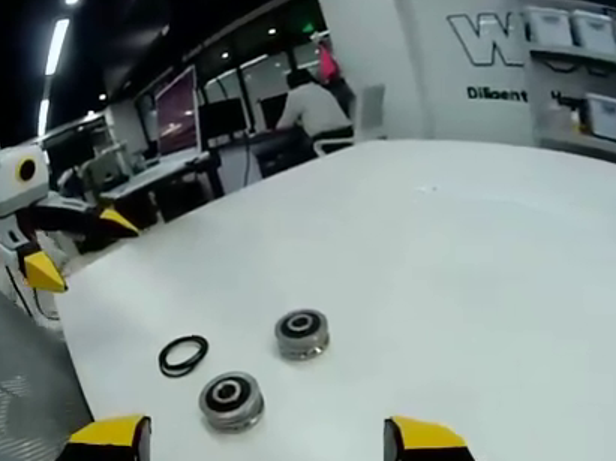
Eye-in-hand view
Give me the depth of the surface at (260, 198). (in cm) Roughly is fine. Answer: around 68cm
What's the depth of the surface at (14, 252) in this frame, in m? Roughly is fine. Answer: around 0.19m
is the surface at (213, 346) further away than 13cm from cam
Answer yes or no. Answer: yes
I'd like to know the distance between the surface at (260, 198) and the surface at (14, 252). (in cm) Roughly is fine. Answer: around 52cm
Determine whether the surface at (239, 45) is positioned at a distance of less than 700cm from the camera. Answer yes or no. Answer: yes
